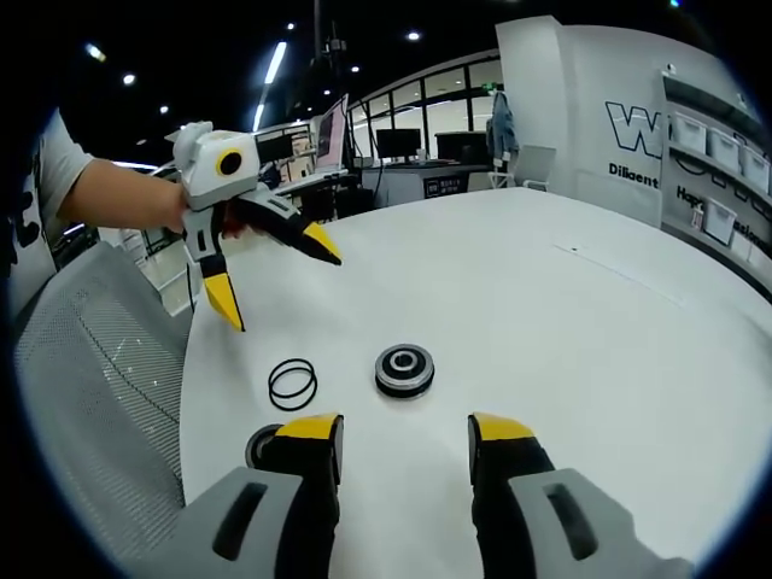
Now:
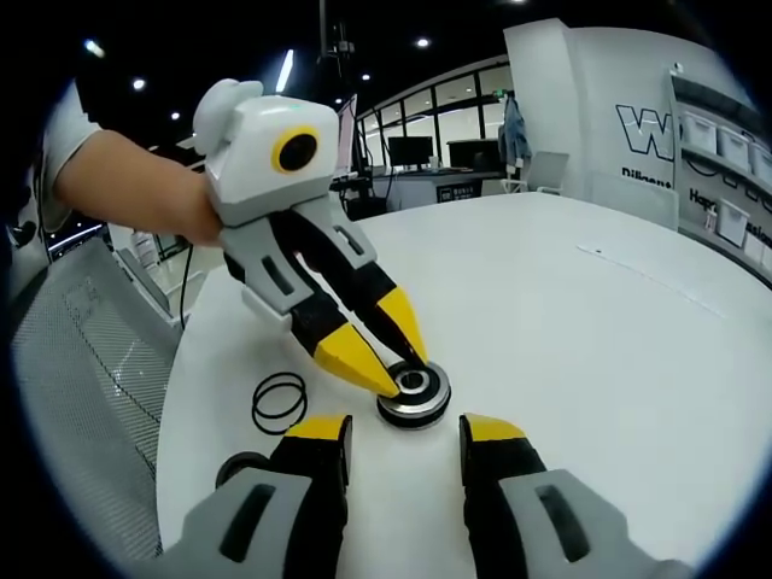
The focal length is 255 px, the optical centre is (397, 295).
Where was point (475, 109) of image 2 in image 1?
[464, 101]
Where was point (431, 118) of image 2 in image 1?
[419, 110]
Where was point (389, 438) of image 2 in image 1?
[382, 407]
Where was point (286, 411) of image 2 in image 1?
[299, 391]
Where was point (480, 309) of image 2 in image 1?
[460, 302]
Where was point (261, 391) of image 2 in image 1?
[275, 375]
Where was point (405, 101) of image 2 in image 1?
[394, 93]
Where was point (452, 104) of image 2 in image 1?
[441, 96]
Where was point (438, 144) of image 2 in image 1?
[426, 136]
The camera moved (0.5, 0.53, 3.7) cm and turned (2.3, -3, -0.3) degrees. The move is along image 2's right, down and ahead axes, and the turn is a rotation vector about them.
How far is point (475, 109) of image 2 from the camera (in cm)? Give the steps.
In image 1: (464, 101)
Lens distortion: too large to triangulate
Depth ≈ 291.1 cm
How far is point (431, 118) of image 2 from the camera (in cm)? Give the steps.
In image 1: (419, 110)
Lens distortion: too large to triangulate
Depth ≈ 360.7 cm
